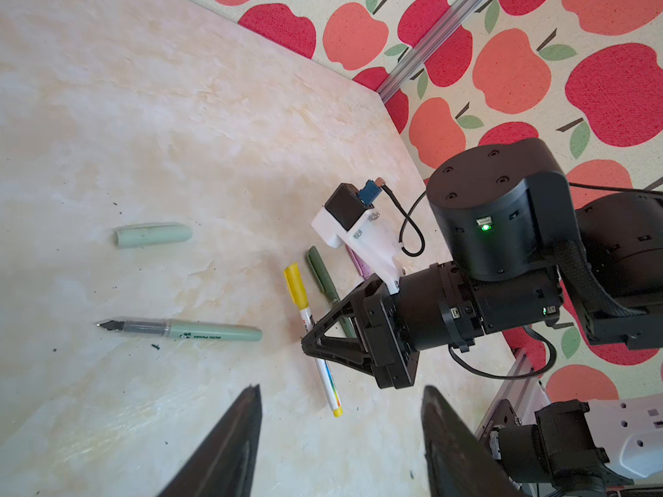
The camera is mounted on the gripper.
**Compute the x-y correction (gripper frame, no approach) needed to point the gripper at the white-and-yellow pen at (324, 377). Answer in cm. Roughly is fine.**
left: 1, then down: 16

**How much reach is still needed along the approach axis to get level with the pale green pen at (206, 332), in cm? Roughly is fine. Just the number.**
13

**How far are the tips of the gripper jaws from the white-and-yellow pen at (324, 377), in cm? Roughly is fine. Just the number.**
22

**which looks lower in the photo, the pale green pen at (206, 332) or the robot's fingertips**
the robot's fingertips

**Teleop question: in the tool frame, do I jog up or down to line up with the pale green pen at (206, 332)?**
down

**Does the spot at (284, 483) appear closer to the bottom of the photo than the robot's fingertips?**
yes

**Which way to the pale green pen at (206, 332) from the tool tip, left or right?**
left

